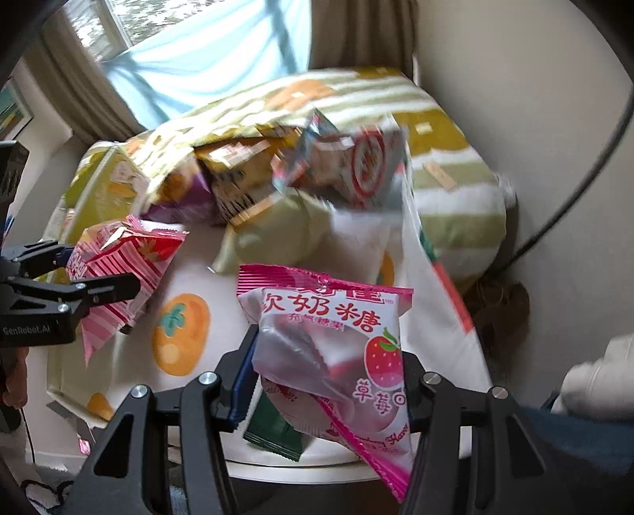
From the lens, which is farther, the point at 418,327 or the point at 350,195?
the point at 350,195

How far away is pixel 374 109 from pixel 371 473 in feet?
2.796

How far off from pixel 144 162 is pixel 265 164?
105.0 cm

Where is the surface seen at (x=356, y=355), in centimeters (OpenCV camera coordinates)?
(1.4, 3.0, 8.0)

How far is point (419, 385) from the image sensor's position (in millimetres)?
75

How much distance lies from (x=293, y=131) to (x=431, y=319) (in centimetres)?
26.4

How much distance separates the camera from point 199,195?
0.235 metres

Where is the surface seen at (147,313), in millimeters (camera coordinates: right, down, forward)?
(-216, 57, 252)

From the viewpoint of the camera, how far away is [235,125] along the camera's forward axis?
0.766 m

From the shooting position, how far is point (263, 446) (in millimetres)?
160

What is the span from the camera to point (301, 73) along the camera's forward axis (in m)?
0.865

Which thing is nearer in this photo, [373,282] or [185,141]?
[373,282]

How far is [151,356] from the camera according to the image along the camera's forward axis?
22.6cm

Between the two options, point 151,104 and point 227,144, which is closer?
point 227,144

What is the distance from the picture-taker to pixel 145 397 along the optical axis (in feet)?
0.195

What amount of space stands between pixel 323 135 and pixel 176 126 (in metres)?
1.084

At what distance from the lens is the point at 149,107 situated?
40.71 inches
